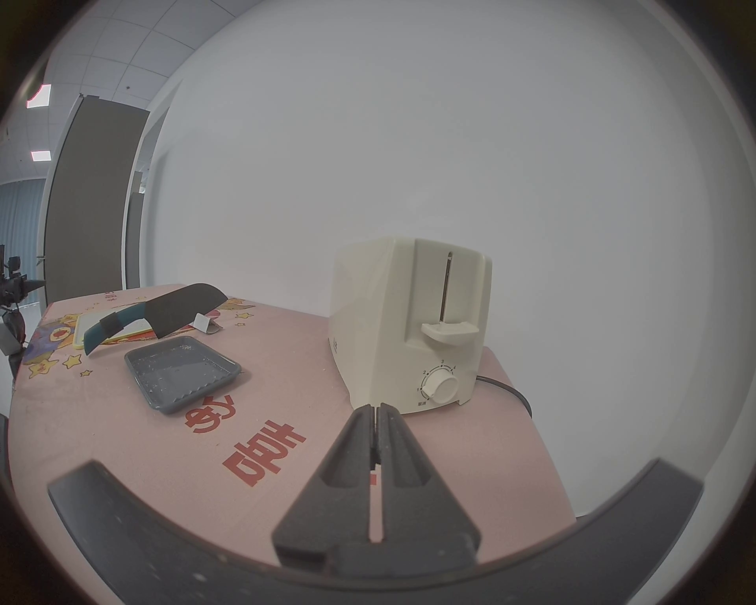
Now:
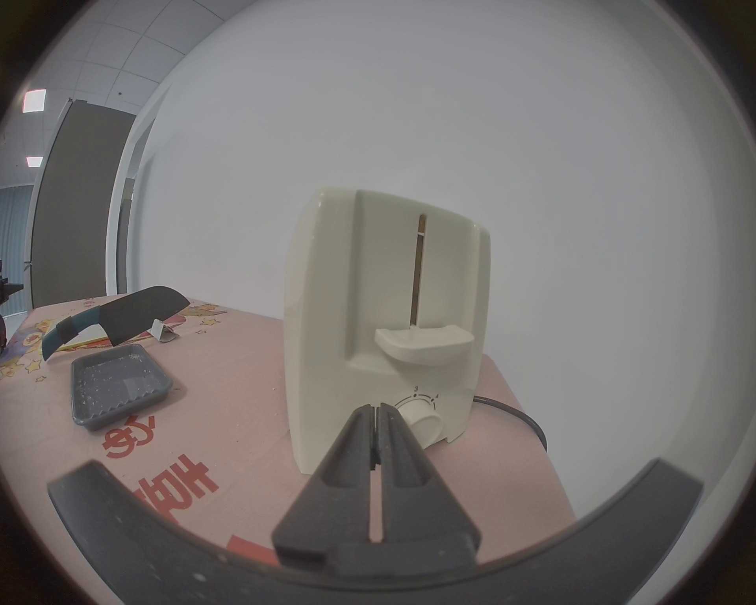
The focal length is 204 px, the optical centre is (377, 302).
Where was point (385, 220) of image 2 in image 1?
[429, 258]
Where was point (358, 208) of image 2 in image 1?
[415, 250]
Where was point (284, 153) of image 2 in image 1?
[311, 161]
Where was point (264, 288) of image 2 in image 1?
[292, 285]
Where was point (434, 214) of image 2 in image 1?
[457, 252]
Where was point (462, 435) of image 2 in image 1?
[469, 401]
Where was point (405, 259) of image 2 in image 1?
[439, 281]
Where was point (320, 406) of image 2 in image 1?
[387, 371]
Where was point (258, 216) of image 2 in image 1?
[286, 219]
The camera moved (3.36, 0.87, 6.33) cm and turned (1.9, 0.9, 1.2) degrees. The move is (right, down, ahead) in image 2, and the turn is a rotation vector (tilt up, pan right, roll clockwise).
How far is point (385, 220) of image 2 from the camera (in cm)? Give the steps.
In image 1: (429, 258)
Lens distortion: small
Corrected for the turn = (429, 258) rotated by (-1.9, -0.9, -1.2) degrees = (424, 264)
Disparity in y = 264 − 220 = 44 px
Pixels from centre = 264 − 302 = -38 px
Depth = (focal length × move down − pixels from centre × move ahead) ÷ disparity = (204 × 0.87 − (-38) × 6.33) ÷ 44 = (177.48 − (-240.54)) ÷ 44 = 418.02 ÷ 44 = 9.5 cm
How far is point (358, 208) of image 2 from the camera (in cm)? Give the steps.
In image 1: (415, 250)
Lens distortion: small
Corrected for the turn = (415, 250) rotated by (-1.9, -0.9, -1.2) degrees = (410, 257)
Disparity in x = 410 − 358 = 52 px
Pixels from centre = 410 − 377 = 33 px
Depth = (focal length × move right − pixels from centre × move ahead) ÷ disparity = (204 × 3.36 − 33 × 6.33) ÷ 52 = (685.44 − 208.89) ÷ 52 = 476.55 ÷ 52 = 9.2 cm
